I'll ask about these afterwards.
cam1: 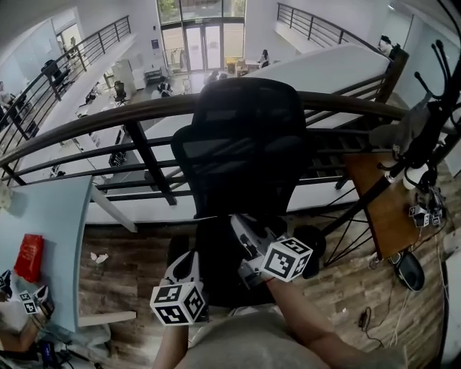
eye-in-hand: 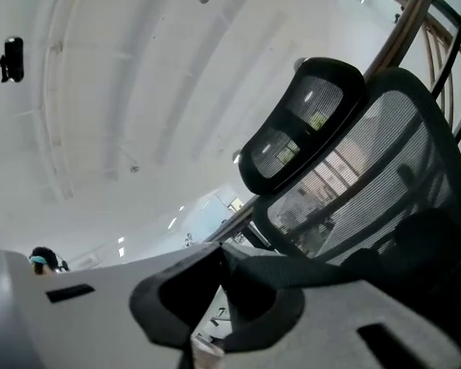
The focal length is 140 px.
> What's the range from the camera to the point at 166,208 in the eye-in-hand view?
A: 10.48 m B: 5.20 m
B
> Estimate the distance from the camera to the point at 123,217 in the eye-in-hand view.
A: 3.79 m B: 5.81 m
A
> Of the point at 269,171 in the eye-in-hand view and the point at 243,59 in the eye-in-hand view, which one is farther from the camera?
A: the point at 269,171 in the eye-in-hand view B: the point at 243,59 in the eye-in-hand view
B
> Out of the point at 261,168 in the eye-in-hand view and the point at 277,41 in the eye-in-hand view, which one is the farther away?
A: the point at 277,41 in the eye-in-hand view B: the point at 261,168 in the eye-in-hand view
A
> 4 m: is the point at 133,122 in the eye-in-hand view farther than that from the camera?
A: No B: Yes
A
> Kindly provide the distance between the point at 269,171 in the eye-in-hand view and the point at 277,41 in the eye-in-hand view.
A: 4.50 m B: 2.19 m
A
